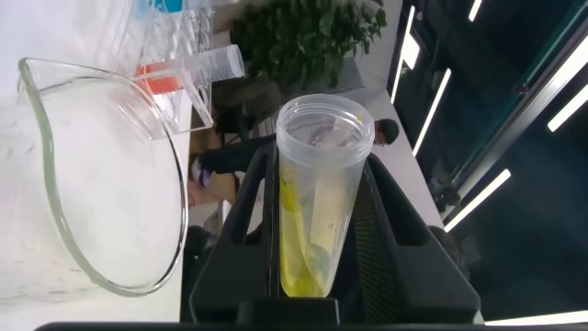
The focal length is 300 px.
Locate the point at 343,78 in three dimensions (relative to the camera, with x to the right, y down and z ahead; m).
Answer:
(0.594, -1.044, 3.445)

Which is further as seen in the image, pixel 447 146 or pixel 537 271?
pixel 447 146

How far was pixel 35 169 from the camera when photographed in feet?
0.602

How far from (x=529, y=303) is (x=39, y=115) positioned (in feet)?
16.042

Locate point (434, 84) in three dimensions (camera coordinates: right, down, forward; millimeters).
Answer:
(1938, -1155, 4041)

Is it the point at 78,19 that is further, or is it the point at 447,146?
the point at 447,146

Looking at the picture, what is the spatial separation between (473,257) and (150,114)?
506.7 centimetres

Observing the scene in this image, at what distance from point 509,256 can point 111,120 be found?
15.208 ft

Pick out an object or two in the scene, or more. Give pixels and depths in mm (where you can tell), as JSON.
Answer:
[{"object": "orange-tipped tube", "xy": [188, 71], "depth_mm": 288}, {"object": "leafy plant", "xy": [308, 37], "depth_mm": 2709}, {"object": "clear tube rack", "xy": [179, 41]}, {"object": "beaker", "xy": [101, 184]}]

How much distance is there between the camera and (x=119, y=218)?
0.254 meters

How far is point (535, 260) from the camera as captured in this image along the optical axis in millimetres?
3384

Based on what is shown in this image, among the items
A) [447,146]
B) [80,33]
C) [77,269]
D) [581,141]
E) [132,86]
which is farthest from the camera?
[447,146]

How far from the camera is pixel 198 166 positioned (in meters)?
2.394

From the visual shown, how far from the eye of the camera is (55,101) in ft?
0.692

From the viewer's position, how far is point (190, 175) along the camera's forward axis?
2283 millimetres

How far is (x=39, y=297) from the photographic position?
0.170m

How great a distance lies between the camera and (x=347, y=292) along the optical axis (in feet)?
2.170

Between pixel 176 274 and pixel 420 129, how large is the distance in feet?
16.046
